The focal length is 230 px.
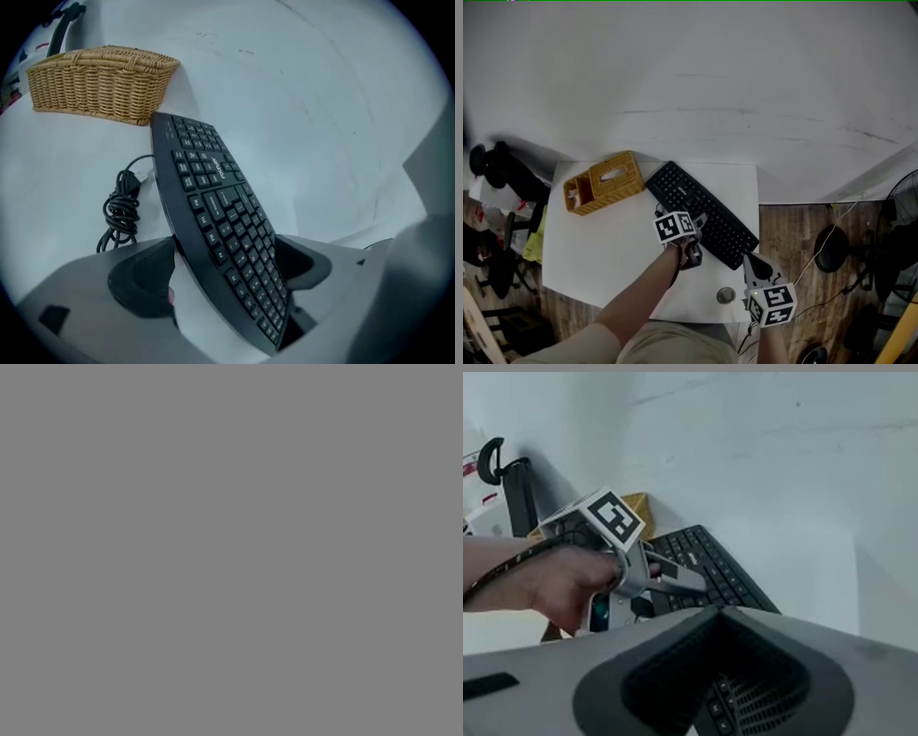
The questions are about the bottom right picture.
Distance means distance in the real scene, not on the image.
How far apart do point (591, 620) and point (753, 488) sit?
335 millimetres

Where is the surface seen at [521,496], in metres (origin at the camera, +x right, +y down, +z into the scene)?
(-0.589, -0.170, 0.702)

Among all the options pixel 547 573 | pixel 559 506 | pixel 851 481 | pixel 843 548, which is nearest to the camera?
pixel 547 573

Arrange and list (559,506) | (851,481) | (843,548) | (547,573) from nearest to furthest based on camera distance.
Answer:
(547,573) → (851,481) → (843,548) → (559,506)

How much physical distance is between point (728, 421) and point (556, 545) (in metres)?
0.318

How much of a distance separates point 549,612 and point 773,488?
14.82 inches

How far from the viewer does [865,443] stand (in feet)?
0.843

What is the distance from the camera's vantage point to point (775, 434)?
32.0 cm

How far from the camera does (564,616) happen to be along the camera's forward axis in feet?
0.732

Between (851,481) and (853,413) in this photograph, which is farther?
(851,481)

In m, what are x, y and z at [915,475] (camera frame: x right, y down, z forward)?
(0.343, -0.102, 0.240)

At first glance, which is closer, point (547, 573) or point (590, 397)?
point (547, 573)

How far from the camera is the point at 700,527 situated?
1.717 ft

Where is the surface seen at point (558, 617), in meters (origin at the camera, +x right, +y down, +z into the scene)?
(-0.131, 0.067, 0.222)

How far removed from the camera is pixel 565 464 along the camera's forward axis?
0.649 meters

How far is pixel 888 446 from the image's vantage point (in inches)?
9.48

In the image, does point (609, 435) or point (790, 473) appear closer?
point (790, 473)

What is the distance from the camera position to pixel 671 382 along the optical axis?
0.343m

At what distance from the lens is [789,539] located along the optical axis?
1.415 ft

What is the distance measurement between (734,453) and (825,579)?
289 mm

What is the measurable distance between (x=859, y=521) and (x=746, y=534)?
22.5cm

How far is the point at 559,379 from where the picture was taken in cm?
45.7

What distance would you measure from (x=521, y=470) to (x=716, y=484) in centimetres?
71.8
